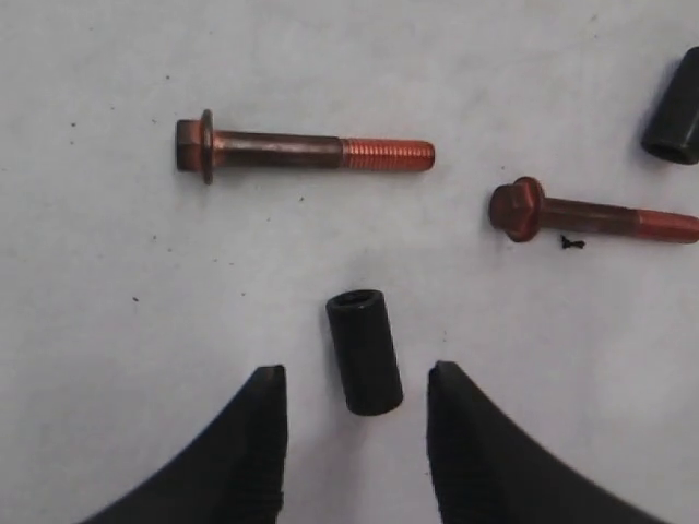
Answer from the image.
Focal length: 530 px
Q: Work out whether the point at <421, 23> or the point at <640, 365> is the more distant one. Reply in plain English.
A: Comparing the point at <421, 23> with the point at <640, 365>, the object at greater depth is the point at <640, 365>.
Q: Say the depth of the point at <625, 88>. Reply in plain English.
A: From the lens, the point at <625, 88> is about 182 mm away.
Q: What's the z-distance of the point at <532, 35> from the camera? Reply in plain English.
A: The point at <532, 35> has a depth from the camera of 173 mm.
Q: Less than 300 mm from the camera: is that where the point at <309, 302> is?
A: yes
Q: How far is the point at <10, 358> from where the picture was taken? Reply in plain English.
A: Looking through the camera, the point at <10, 358> is about 159 mm away.
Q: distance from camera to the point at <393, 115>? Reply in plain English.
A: Looking through the camera, the point at <393, 115> is about 169 mm away.
